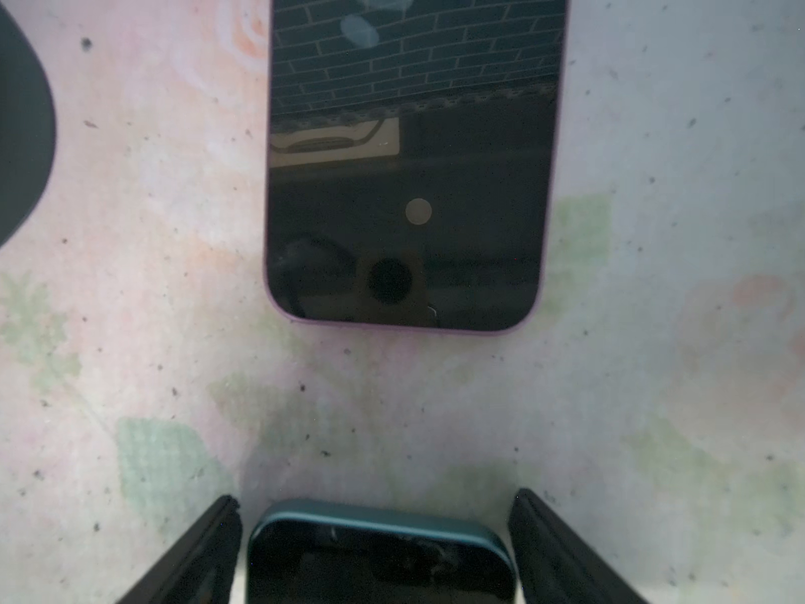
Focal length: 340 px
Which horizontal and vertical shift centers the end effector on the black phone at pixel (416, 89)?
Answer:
13mm right, then 96mm up
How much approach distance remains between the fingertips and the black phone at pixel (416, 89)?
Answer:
Roughly 35mm
